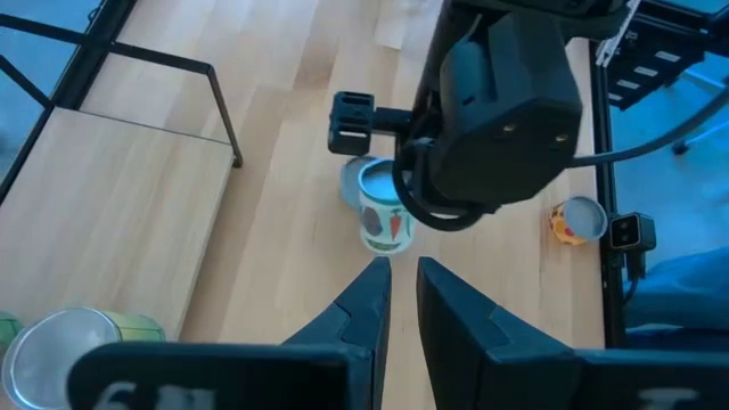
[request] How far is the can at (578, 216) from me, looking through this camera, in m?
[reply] 0.498 m from the camera.
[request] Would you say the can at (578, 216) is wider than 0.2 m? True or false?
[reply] false
